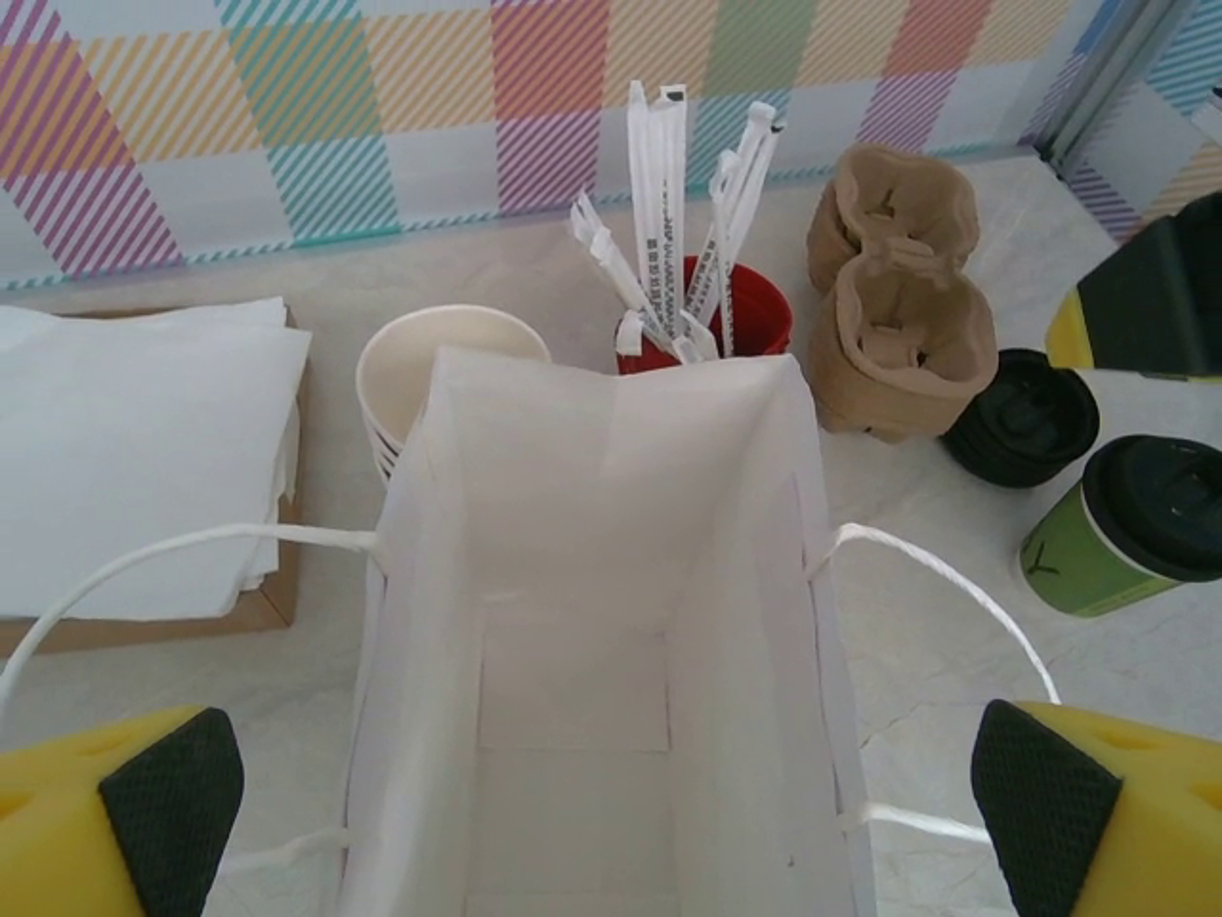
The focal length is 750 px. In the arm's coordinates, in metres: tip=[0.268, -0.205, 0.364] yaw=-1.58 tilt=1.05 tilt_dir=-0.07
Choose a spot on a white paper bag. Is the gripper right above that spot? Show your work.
White paper bag: pixel (611, 629)
Spot straight below the gripper: (528, 910)
Offset right in the picture ≈ 0.045 m
Offset up in the picture ≈ 0.149 m
Picture right, in the arm's axes = (cos(yaw), sin(yaw)) = (cos(-1.58), sin(-1.58)) = (-0.009, -1.000)
Picture up, in the arm's axes = (-sin(yaw), cos(yaw)) = (1.000, -0.009)
Move = offset right × picture right + offset up × picture up = 0.045 × (-0.009, -1.000) + 0.149 × (1.000, -0.009) = (0.149, -0.046) m
Target = tip + move = (0.268, -0.205) + (0.149, -0.046) = (0.417, -0.251) m
Distance to move = √(0.149² + (-0.046)²) = 0.156 m
Lined up (within 0.02 m)? 0.156 ≥ 0.02, so no
